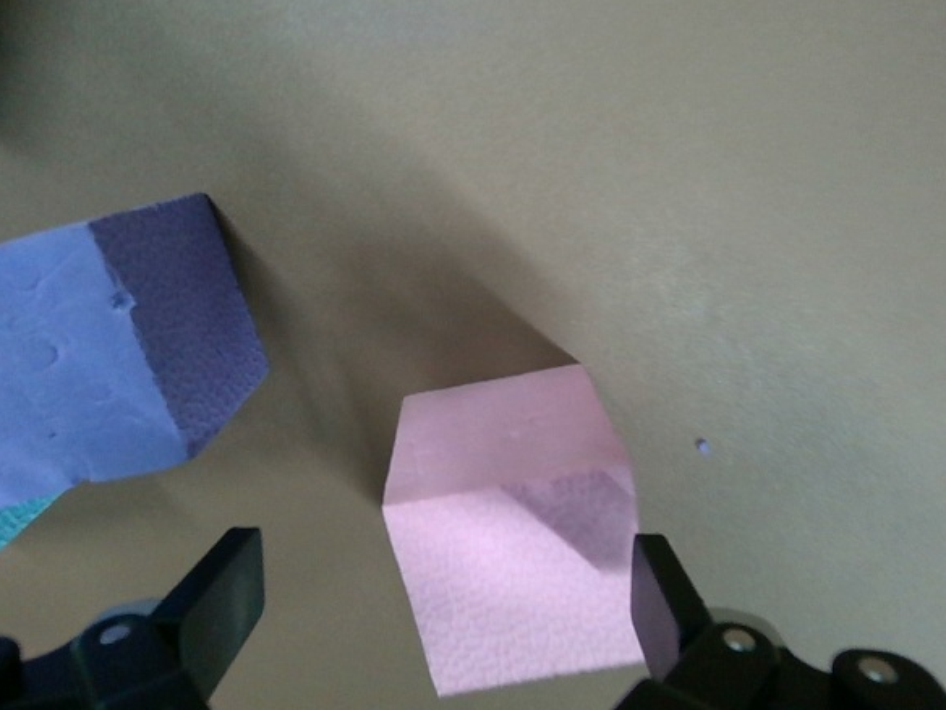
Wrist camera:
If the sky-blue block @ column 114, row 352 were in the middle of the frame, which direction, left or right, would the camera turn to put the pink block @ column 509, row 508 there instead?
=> right
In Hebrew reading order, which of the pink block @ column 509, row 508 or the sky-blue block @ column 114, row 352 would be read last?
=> the sky-blue block
